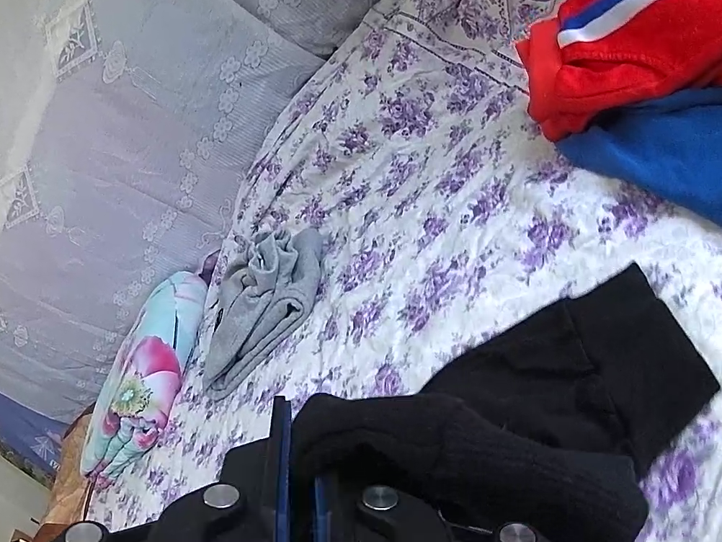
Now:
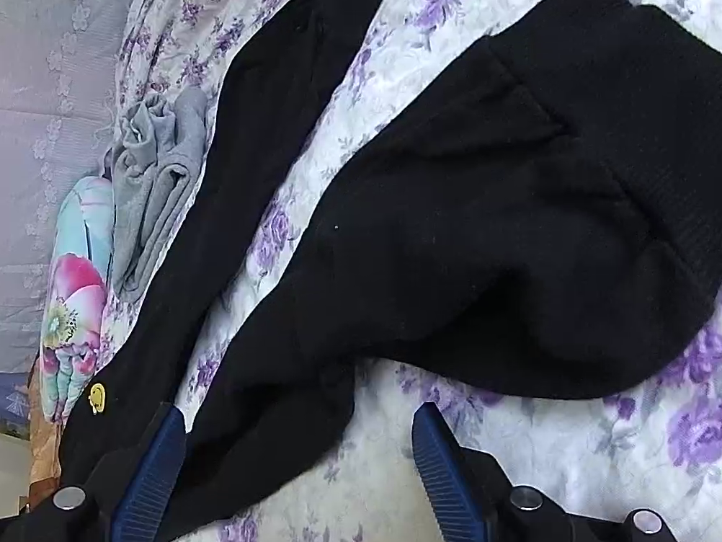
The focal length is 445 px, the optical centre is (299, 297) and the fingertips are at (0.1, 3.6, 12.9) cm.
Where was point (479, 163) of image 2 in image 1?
[547, 379]
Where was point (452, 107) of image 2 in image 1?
[536, 338]
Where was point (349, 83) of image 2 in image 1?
[466, 291]
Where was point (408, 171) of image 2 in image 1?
[505, 375]
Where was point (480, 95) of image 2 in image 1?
[555, 336]
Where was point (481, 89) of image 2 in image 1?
[556, 332]
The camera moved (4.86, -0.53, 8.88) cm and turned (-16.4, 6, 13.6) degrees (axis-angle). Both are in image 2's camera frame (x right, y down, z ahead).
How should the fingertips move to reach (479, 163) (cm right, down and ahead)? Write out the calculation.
In image 1: (547, 379)
Lens distortion: too large to triangulate
Estimated depth ≈ 11.4 cm
Right of the camera ≈ 5.1 cm
Down from the camera ≈ -3.8 cm
From the fingertips = (right, down, depth) - fingertips = (5.1, -3.8, 11.4) - (0.1, 3.6, 12.9) = (5.0, -7.4, -1.5) cm
Would closing now pinch that exact spot? no
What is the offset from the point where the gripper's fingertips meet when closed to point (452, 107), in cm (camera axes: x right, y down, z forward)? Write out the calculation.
In image 1: (536, 338)
Lens distortion: too large to triangulate
Estimated depth ≈ 12.5 cm
Right of the camera ≈ 4.8 cm
Down from the camera ≈ -6.0 cm
From the fingertips = (right, down, depth) - fingertips = (4.8, -6.0, 12.5) - (0.1, 3.6, 12.9) = (4.7, -9.6, -0.4) cm
Would closing now pinch that exact spot? no
